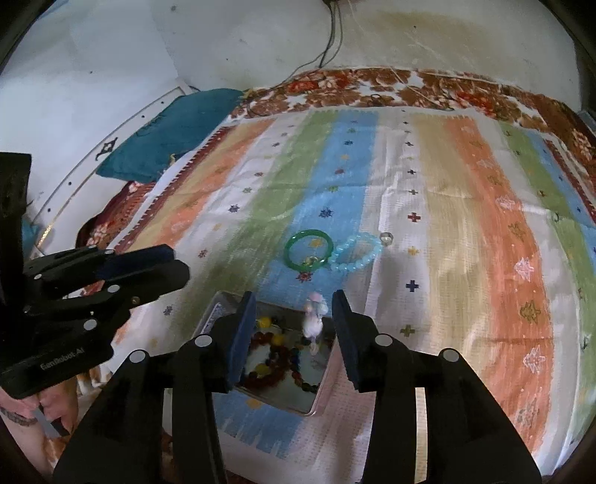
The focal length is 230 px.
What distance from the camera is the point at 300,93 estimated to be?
2.590ft

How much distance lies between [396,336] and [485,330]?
0.116 m

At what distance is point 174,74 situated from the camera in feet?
2.965

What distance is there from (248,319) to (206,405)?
0.170 feet

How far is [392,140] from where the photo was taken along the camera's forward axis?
45.8cm

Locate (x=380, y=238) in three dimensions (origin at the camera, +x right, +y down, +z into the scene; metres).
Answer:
(0.117, -0.007, 0.308)

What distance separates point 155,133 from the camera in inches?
27.43

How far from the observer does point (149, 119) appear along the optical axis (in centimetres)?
84.6

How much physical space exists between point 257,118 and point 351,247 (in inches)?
27.85

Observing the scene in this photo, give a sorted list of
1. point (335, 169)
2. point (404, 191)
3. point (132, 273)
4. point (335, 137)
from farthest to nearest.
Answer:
point (335, 137) > point (335, 169) > point (404, 191) > point (132, 273)

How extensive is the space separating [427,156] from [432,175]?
0.071m

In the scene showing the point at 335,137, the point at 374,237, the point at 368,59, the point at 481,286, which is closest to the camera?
the point at 481,286

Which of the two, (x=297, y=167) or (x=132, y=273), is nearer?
(x=132, y=273)

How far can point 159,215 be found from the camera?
1.696 feet

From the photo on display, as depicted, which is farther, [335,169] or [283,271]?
[335,169]

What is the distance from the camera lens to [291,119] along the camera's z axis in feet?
2.182

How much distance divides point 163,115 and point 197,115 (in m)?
0.224

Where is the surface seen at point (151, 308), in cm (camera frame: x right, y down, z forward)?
(-24.9, 11.1, 32.2)

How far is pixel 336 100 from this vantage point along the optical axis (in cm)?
68.9

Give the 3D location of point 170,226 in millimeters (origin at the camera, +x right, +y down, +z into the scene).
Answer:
(-292, -38, 467)

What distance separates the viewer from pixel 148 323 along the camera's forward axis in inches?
11.96

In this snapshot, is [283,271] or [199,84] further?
[199,84]

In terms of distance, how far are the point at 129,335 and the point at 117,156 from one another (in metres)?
0.815
